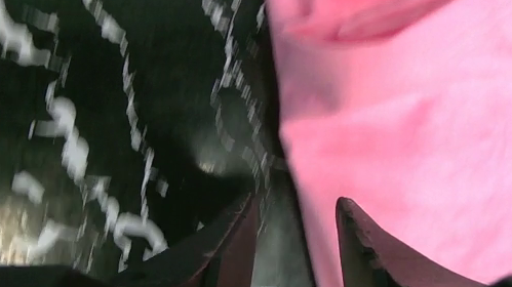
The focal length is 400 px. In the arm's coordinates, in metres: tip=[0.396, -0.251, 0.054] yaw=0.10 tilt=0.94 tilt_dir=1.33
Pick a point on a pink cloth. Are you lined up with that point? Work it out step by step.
Pink cloth: pixel (425, 106)
Where the gripper would land if it went straight down: (261, 200)
Error right in the image ≈ 0.075 m
Error up in the image ≈ 0.047 m
Image right, in the arm's axes = (cos(yaw), sin(yaw)) = (cos(0.10), sin(0.10)) = (0.995, 0.100)
Image up, in the arm's axes = (-sin(yaw), cos(yaw)) = (-0.100, 0.995)
Move = error right × image right + error up × image up = 0.075 × (0.995, 0.100) + 0.047 × (-0.100, 0.995) = (0.070, 0.054) m
Target = tip + move = (0.396, -0.251) + (0.070, 0.054) = (0.466, -0.197) m
Distance to move = √(0.070² + 0.054²) = 0.088 m
Lined up (within 0.02 m)? 0.088 ≥ 0.02, so no
